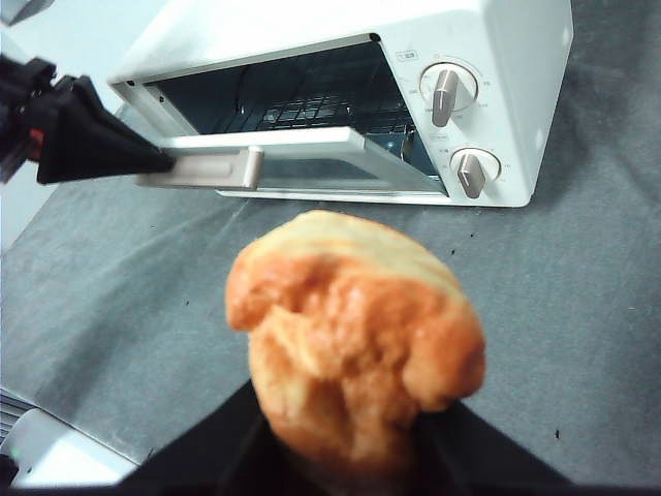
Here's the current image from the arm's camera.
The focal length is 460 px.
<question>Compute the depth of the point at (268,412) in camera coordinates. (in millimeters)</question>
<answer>Somewhere near 83 mm.</answer>
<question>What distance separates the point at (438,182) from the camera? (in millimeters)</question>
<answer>Roughly 388 mm.</answer>
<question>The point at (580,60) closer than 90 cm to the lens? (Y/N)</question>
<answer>Y</answer>
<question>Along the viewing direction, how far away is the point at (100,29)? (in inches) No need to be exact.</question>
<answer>The depth is 40 in.</answer>
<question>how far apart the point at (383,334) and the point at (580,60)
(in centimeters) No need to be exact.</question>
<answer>I'd say 49 cm.</answer>
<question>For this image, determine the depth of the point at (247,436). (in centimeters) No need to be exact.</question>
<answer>8 cm, roughly.</answer>
